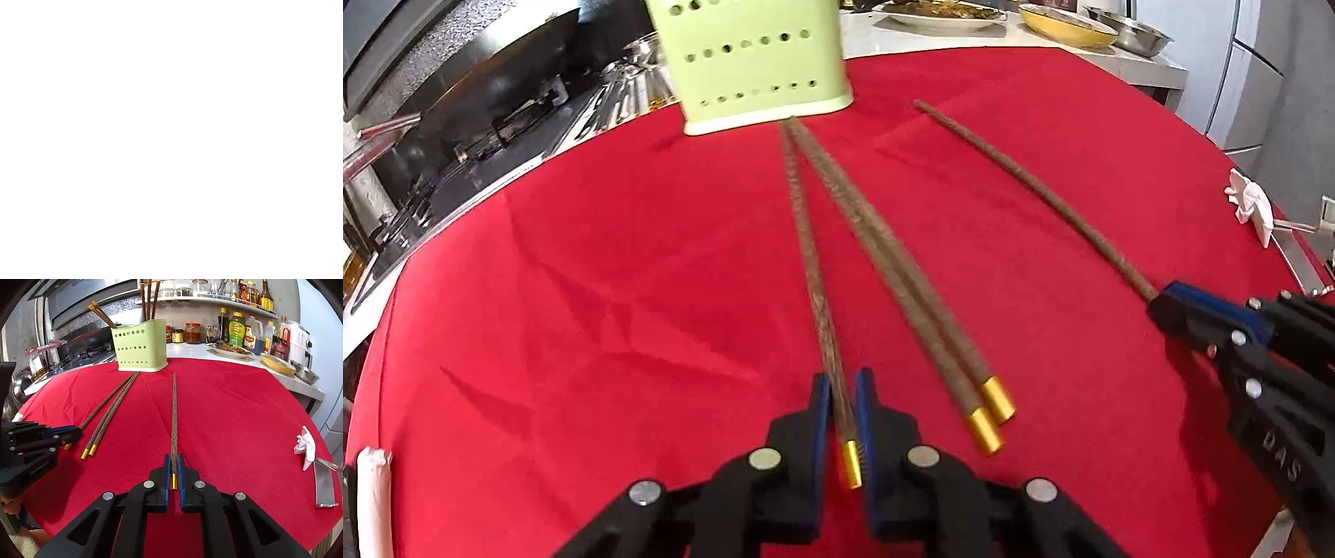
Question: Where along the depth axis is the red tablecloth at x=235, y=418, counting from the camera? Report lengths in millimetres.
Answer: About 178 millimeters.

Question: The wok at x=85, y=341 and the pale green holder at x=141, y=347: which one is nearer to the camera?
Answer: The pale green holder, I think.

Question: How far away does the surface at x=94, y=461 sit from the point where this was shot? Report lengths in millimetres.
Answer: I'd estimate 133 millimeters.

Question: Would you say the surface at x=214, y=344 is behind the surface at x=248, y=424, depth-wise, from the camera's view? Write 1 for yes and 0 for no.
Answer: 1

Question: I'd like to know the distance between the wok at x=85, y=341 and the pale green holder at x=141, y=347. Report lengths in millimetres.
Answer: Around 463 millimeters, point to point.

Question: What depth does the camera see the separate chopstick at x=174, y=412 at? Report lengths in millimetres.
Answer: Close to 185 millimeters.

